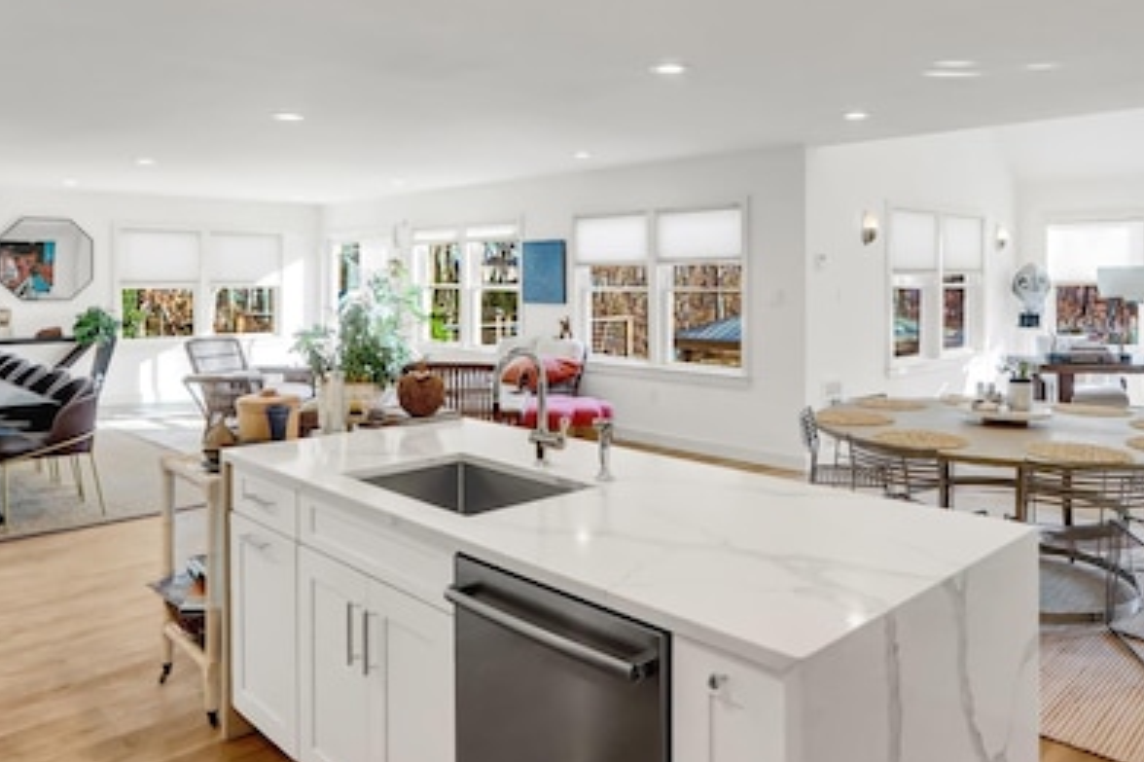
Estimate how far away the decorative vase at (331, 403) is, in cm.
317.4
